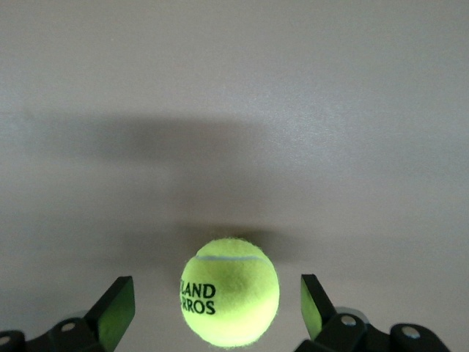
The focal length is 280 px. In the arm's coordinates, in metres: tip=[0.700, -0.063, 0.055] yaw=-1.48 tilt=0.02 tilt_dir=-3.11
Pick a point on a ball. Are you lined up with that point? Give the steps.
Ball: at (230, 292)
Going straight down, the gripper lands at: (217, 280)
Gap right in the image ≈ 0.008 m
Gap up in the image ≈ -0.006 m
Image right, in the arm's axes = (cos(yaw), sin(yaw)) = (cos(-1.48), sin(-1.48)) = (0.091, -0.996)
Image up, in the arm's axes = (-sin(yaw), cos(yaw)) = (0.996, 0.091)
Move = gap right × image right + gap up × image up = 0.008 × (0.091, -0.996) + (-0.006) × (0.996, 0.091) = (-0.005, -0.009) m
Goal = tip + move = (0.700, -0.063) + (-0.005, -0.009) = (0.695, -0.072) m
Distance to move = √((-0.005)² + (-0.009)²) = 0.010 m
Lined up (within 0.02 m)? 0.010 < 0.02, so yes
